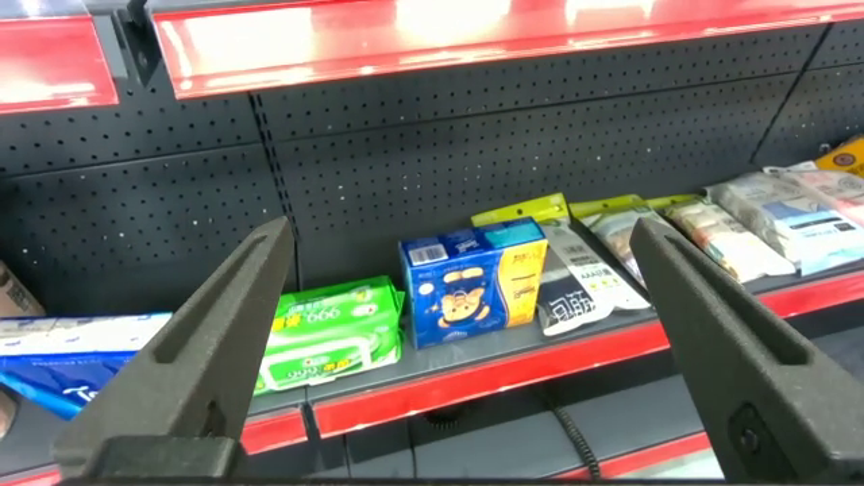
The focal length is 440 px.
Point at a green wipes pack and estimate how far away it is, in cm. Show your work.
Position in the image: (334, 339)
Endpoints: (319, 289), (336, 377)
Size in the image = sqrt((336 - 319)^2 + (377 - 289)^2) = 90 px
True size ≈ 10.1 cm
Depth = focal length * true size / size in the image = 440 * 10.1 / 90 = 49.4 cm
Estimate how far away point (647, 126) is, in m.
0.68
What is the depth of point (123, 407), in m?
0.07
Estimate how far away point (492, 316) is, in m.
0.54
